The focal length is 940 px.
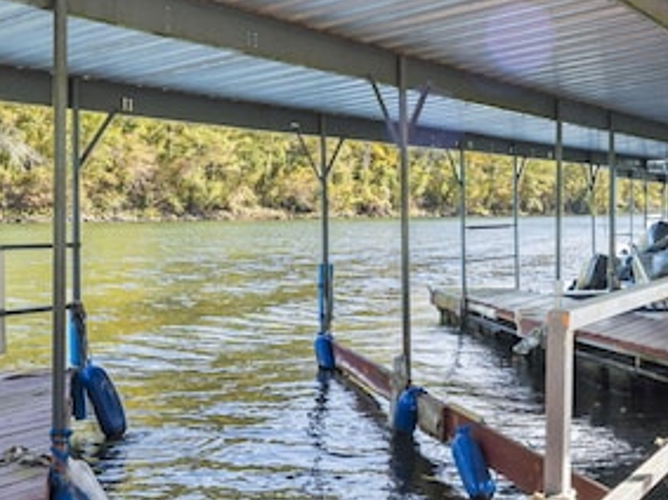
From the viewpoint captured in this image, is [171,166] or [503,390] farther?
[171,166]

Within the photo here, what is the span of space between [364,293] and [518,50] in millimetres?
16013

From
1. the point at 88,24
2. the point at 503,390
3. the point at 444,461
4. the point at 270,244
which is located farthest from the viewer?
the point at 270,244

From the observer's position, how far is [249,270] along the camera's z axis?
96.9ft

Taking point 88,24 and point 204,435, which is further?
point 204,435

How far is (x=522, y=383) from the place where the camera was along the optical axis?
40.9 ft

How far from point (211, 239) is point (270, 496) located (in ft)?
117

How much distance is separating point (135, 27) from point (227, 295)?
58.0ft

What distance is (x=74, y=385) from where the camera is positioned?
348 inches

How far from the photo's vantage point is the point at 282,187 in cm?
5806

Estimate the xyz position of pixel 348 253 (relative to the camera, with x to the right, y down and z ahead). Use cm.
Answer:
(55, 13, 3706)

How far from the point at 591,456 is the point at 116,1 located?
19.3ft

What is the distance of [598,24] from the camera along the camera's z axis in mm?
7091

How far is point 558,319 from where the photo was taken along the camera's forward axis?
190 centimetres

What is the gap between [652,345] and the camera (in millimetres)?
9910

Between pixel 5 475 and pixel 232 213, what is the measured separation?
167 ft

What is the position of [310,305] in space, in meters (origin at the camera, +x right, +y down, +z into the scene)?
(-0.54, 1.26, 21.48)

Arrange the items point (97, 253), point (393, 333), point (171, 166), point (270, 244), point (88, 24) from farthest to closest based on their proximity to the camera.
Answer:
point (171, 166) > point (270, 244) > point (97, 253) > point (393, 333) > point (88, 24)

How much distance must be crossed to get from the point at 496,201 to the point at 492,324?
5213cm

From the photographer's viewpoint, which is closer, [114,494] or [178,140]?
[114,494]

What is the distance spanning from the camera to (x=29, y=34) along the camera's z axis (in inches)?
268

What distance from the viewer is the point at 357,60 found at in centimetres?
761

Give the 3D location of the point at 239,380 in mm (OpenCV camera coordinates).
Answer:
(-1257, 1734, 12524)
